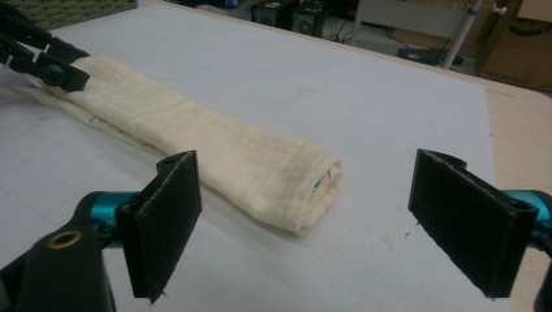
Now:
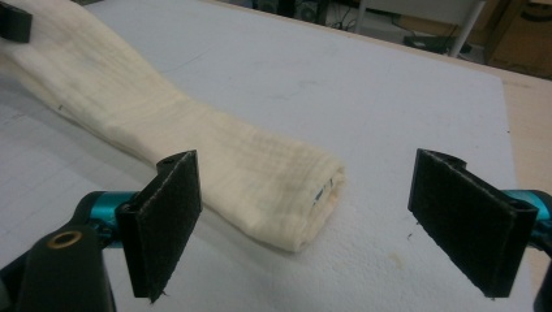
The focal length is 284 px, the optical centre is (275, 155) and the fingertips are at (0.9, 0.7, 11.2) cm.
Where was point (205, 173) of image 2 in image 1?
[217, 165]
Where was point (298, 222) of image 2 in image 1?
[299, 206]
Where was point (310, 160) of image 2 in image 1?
[310, 155]
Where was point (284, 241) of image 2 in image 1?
[286, 222]
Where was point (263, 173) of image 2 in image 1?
[269, 166]
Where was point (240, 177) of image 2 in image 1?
[248, 169]
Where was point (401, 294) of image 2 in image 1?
[392, 271]
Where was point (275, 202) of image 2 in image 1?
[279, 191]
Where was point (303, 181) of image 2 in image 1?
[304, 172]
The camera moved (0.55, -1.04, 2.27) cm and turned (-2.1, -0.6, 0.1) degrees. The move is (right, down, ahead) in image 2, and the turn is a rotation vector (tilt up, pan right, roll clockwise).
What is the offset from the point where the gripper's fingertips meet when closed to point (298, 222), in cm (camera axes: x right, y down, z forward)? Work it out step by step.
In image 1: (299, 206)
Lens distortion: small
With the camera's turn undone = (299, 206) rotated by (2.1, 0.6, -0.1) degrees = (302, 195)
Parallax in y = 195 − 222 = -27 px
Pixels from centre = 195 − 155 = 40 px
Depth = (focal length × move down − pixels from centre × move ahead) ÷ parallax = (284 × (-1.04) − 40 × 2.27) ÷ (-27) = (-295.36 − 90.8) ÷ (-27) = -386.16 ÷ (-27) = 14.3 cm
Right of the camera = (x − centre x) × depth ÷ focal length = (298 − 275) × 14.3 ÷ 284 = 1.2 cm
Down from the camera = (y − centre y) × depth ÷ focal length = (222 − 155) × 14.3 ÷ 284 = 3.4 cm
Offset = (right, down, depth) − fingertips = (1.2, 3.4, 14.3) − (0.9, 0.7, 11.2) = (0.3, 2.7, 3.1) cm
Between the fingers? no
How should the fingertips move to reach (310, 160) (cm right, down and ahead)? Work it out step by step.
In image 1: (310, 155)
Lens distortion: small
With the camera's turn undone = (310, 155) rotated by (2.1, 0.6, -0.1) degrees = (313, 145)
Parallax in y = 145 − 160 = -15 px
Pixels from centre = 145 − 155 = -10 px
Depth = (focal length × move down − pixels from centre × move ahead) ÷ parallax = (284 × (-1.04) − (-10) × 2.27) ÷ (-15) = (-295.36 − (-22.7)) ÷ (-15) = -272.66 ÷ (-15) = 18.2 cm
Right of the camera = (x − centre x) × depth ÷ focal length = (310 − 275) × 18.2 ÷ 284 = 2.2 cm
Down from the camera = (y − centre y) × depth ÷ focal length = (160 − 155) × 18.2 ÷ 284 = 0.3 cm
Offset = (right, down, depth) − fingertips = (2.2, 0.3, 18.2) − (0.9, 0.7, 11.2) = (1.3, -0.4, 7.0) cm
Between the fingers? no
